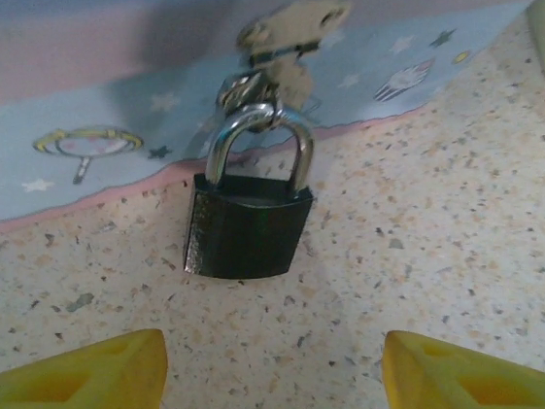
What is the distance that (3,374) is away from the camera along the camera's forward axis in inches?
2.64

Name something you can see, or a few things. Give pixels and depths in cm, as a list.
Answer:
- padlock [249, 235]: 10.1 cm

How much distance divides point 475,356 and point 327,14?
0.239ft

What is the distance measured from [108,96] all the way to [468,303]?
5.01 inches

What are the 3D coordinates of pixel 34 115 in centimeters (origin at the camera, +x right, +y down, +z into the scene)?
(-4.2, -1.6, 6.6)

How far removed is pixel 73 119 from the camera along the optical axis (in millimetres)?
71

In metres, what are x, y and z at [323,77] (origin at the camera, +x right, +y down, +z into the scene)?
(0.013, -0.031, 0.094)

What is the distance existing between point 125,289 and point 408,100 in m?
0.111

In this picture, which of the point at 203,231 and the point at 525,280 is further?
the point at 525,280

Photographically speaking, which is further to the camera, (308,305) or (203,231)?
(308,305)

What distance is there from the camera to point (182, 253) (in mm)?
115

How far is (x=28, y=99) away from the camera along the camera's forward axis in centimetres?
6.2

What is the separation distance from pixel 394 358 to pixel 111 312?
0.076 meters

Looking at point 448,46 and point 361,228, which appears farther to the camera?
point 361,228

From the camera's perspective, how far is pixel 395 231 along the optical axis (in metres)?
0.133

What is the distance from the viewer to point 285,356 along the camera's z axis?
0.112 meters

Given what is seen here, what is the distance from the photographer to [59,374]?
0.228 ft

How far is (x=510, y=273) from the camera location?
0.450 feet
